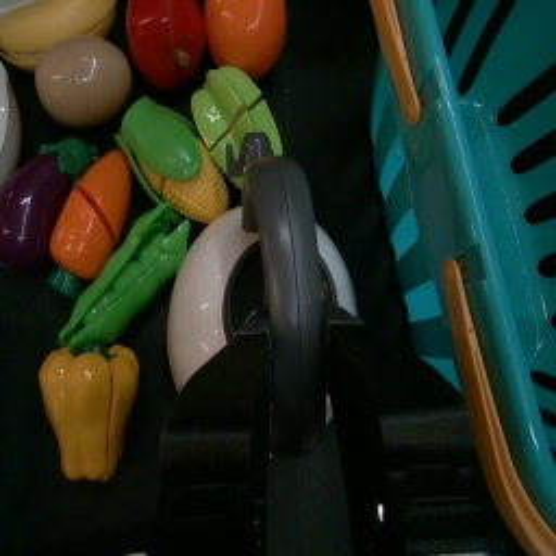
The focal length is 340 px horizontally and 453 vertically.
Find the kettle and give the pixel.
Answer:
(257, 305)

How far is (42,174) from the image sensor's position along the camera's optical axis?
208 mm

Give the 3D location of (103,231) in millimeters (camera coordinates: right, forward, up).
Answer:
(-109, 210, 21)

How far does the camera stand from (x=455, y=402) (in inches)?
2.91

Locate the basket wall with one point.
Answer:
(468, 196)

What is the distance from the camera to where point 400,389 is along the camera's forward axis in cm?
8.0

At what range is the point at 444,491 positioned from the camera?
0.226ft

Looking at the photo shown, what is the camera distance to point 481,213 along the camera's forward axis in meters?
0.12

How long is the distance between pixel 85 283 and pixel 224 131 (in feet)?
0.38

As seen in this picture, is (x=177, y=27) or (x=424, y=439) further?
(x=177, y=27)

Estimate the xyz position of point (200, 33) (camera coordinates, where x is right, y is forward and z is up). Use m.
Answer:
(-0.053, 0.229, 0.123)

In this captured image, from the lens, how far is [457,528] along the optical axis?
0.06 meters

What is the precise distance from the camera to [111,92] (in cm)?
22.3

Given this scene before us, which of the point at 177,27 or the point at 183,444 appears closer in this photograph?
the point at 183,444

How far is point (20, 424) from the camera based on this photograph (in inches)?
8.15

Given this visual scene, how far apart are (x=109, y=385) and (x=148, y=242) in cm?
6.8

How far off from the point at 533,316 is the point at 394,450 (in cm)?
24.4

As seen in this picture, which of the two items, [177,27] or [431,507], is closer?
[431,507]

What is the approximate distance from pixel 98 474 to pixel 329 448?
14.0cm
